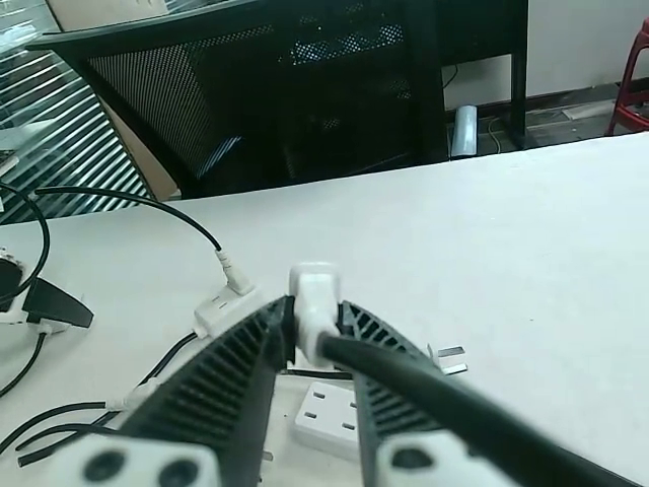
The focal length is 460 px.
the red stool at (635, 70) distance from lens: 1774mm
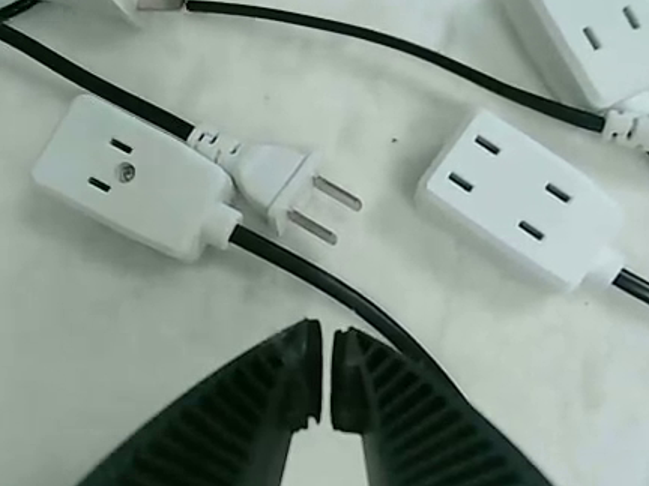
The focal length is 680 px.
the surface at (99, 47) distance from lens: 217mm
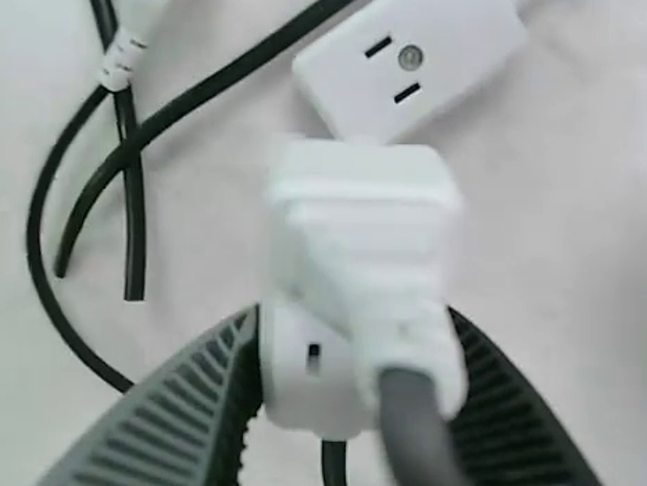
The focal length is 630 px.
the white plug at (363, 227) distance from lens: 98mm
